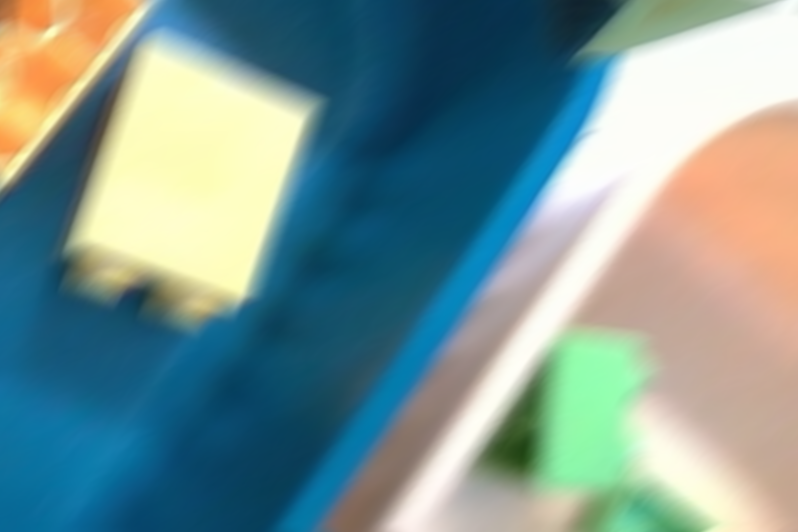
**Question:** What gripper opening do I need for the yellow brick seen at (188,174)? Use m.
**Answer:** about 0.032 metres

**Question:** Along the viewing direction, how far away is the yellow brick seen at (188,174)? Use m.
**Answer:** about 0.156 metres

